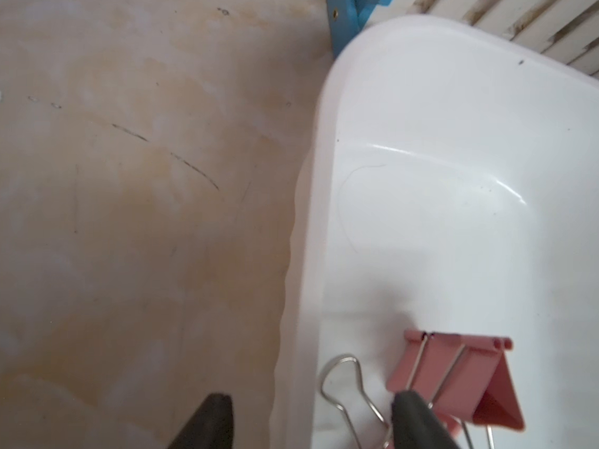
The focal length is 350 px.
Q: What advance is still needed to bring the fingertips level with the pink folding binder clip at x=452, y=367?
A: 2.4 centimetres
Q: What lateral correction lines the TCP up with the pink folding binder clip at x=452, y=367?
A: right 5.0 centimetres
